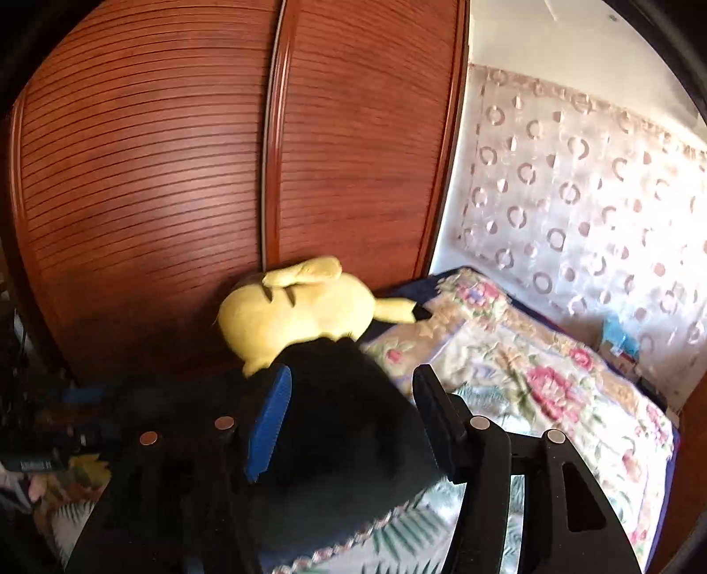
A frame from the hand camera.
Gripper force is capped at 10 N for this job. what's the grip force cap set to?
10 N
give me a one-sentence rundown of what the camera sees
A bedroom with a yellow plush toy and a black cloth on a bed with floral bedding, next to a reddish-brown wooden wardrobe and a patterned curtain.
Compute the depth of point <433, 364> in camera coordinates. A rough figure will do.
31 inches
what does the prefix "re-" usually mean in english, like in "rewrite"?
It usually means "again" or "back".
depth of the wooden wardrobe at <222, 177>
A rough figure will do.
22 inches
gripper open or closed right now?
The gripper is open.
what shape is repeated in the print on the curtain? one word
Rings
